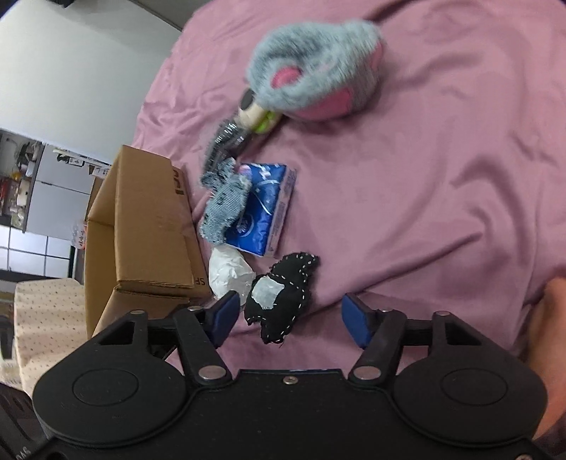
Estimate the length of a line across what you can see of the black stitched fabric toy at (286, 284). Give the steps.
True size ≈ 5.6 cm
Opposite edges: (259, 323), (310, 253)
Size in pixels = √((310 - 259)² + (323 - 253)²) = 87 px
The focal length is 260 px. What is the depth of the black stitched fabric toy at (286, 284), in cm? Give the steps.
Depth = focal length × true size / size in pixels = 260 × 5.6 / 87 = 16.7 cm
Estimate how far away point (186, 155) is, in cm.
31.9
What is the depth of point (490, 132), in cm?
11.5
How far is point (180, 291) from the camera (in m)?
0.21
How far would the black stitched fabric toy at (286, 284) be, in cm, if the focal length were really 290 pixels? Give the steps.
Depth = focal length × true size / size in pixels = 290 × 5.6 / 87 = 18.7 cm
